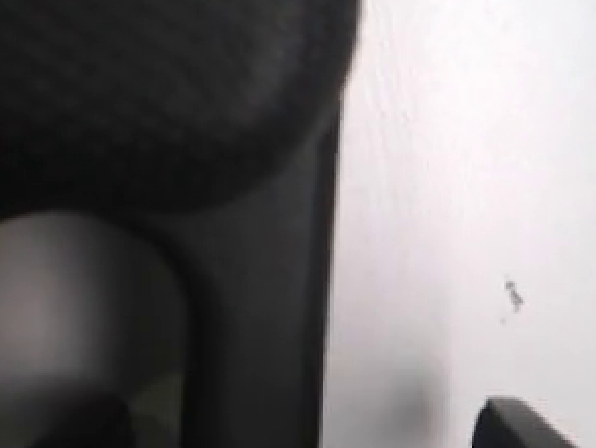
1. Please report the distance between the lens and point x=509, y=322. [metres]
0.139 metres.
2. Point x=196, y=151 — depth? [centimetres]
7.4 centimetres.
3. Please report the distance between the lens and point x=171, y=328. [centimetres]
12.9 centimetres.
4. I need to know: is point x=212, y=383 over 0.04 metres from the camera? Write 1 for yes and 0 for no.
1
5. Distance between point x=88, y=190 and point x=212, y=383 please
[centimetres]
2.8 centimetres.
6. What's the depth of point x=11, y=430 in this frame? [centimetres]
12.9 centimetres.
